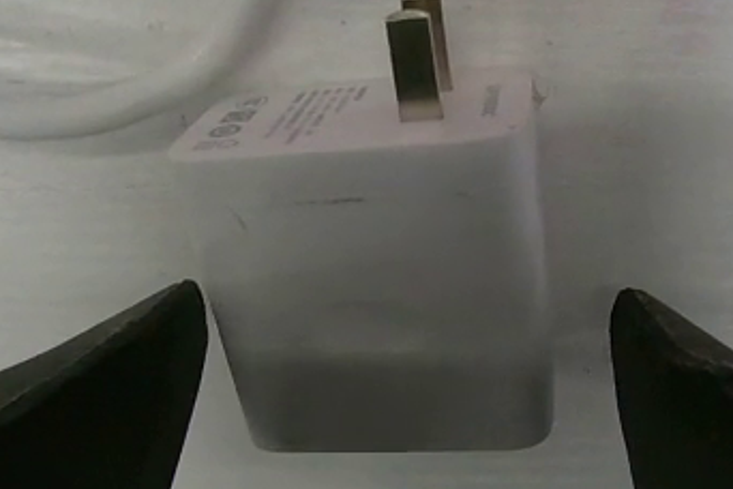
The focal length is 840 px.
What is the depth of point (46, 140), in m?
0.159
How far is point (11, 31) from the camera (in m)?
0.149
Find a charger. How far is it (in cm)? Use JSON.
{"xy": [367, 213], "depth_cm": 12.0}
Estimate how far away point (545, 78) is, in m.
0.141
